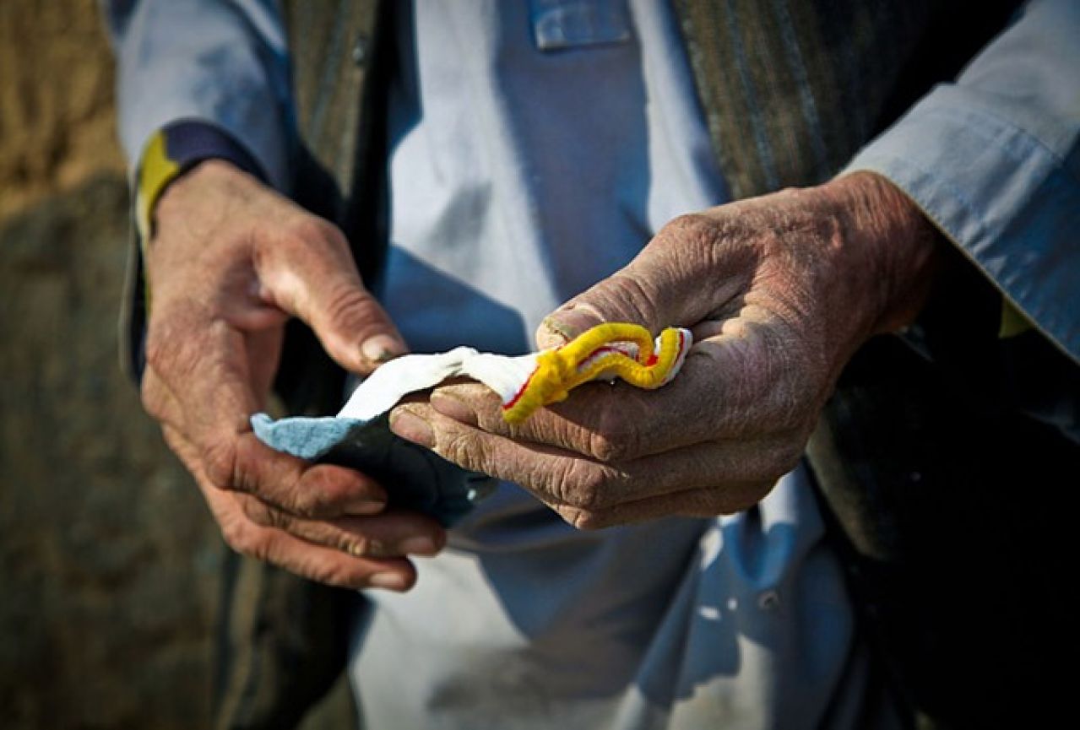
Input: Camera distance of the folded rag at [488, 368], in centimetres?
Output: ~51.7 cm.
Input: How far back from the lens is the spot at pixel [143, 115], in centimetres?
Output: ~77.4 cm.
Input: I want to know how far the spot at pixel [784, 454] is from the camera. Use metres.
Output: ~0.572 m.
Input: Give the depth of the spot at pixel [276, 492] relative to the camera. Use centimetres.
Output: ~65.6 cm.
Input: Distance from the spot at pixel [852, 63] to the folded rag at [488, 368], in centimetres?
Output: ~25.1 cm.
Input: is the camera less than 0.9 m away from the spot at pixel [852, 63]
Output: Yes.
